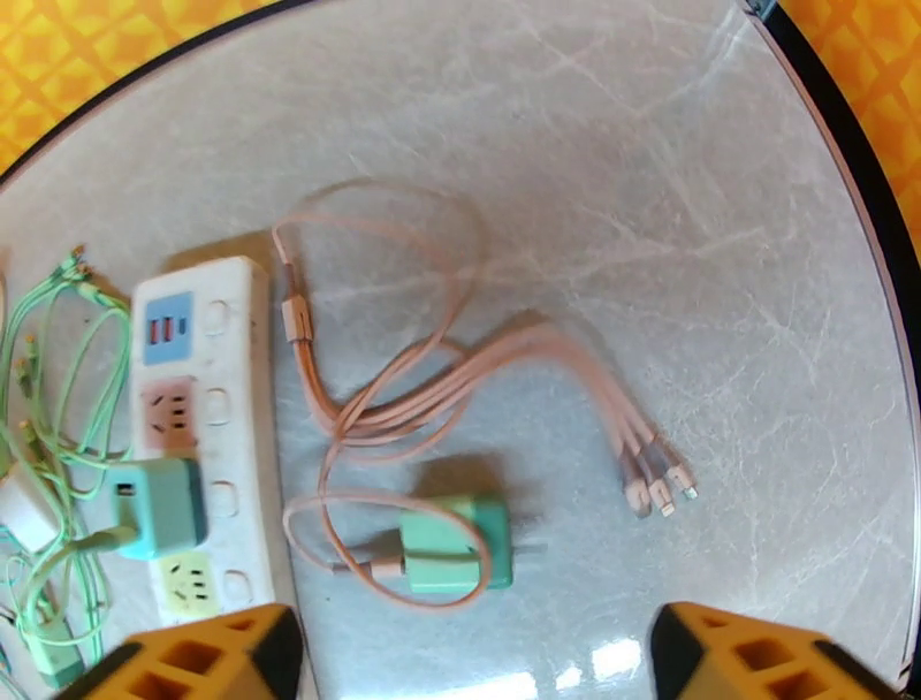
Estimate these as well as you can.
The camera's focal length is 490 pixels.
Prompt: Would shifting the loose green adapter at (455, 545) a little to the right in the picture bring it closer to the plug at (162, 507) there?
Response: no

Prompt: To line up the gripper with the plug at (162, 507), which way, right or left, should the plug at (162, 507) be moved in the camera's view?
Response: right

